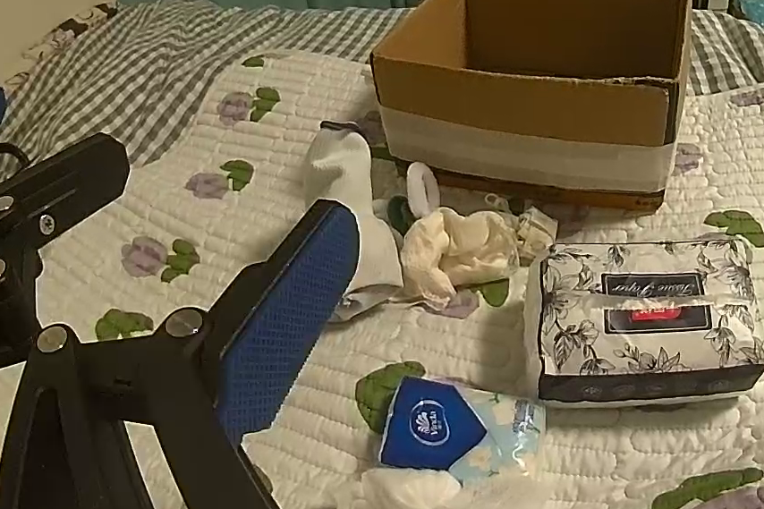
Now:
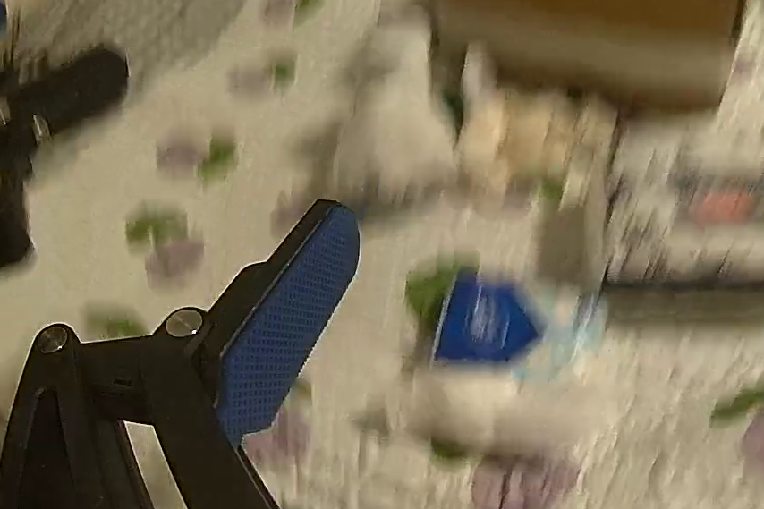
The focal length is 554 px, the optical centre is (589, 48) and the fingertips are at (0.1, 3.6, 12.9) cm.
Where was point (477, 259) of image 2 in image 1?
[420, 369]
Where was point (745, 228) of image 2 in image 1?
[682, 323]
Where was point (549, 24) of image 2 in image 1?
[491, 126]
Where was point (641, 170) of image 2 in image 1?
[579, 273]
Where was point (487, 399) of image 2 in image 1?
[432, 496]
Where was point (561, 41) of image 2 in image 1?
[503, 143]
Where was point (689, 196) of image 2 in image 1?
[626, 296]
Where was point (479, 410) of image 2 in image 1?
[424, 506]
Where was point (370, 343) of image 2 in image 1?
[324, 439]
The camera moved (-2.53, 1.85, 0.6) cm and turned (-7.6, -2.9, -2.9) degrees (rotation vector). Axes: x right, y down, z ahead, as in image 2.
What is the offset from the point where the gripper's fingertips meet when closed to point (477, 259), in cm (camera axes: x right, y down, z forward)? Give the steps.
Match in image 1: (420, 369)
Lens distortion: too large to triangulate
Estimated depth ≈ 27.6 cm
Right of the camera ≈ -6.0 cm
Down from the camera ≈ 11.3 cm
Offset = (right, down, depth) - fingertips = (-6.0, 11.3, 27.6) - (0.1, 3.6, 12.9) = (-6.1, 7.7, 14.7) cm
Is that point where the fingertips would close? no
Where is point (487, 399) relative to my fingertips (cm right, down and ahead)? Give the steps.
Match in image 1: (432, 496)
Lens distortion: too large to triangulate
Estimated depth ≈ 18.7 cm
Right of the camera ≈ -4.1 cm
Down from the camera ≈ 14.1 cm
Offset = (right, down, depth) - fingertips = (-4.1, 14.1, 18.7) - (0.1, 3.6, 12.9) = (-4.2, 10.5, 5.8) cm
Is that point where the fingertips would close? no
